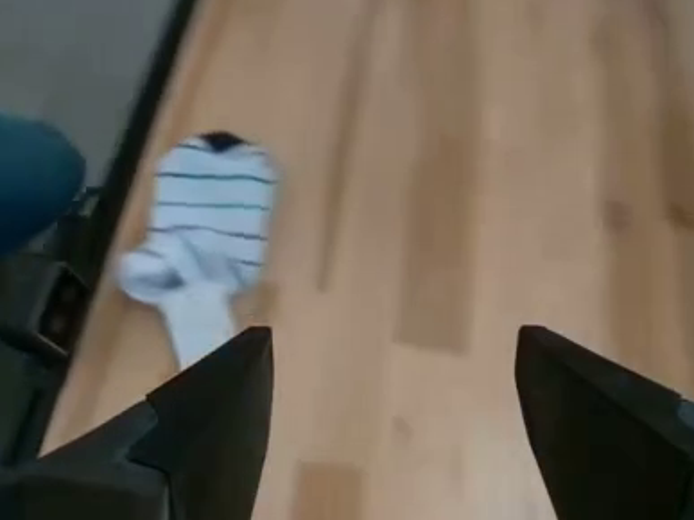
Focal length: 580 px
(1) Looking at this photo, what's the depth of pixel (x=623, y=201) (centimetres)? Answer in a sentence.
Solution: From where the picture was taken, pixel (x=623, y=201) is about 41.2 centimetres away.
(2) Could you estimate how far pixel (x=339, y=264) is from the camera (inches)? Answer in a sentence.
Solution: Pixel (x=339, y=264) sits 14.9 inches from the camera.
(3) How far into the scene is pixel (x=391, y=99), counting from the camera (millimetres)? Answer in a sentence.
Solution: Looking through the camera, pixel (x=391, y=99) is about 439 millimetres away.
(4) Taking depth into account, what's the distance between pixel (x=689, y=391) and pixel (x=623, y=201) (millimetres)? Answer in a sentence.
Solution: Taking depth into account, pixel (x=689, y=391) and pixel (x=623, y=201) are 135 millimetres apart.
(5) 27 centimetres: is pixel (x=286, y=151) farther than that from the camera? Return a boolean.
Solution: True
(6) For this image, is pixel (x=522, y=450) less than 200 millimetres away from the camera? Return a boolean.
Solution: False
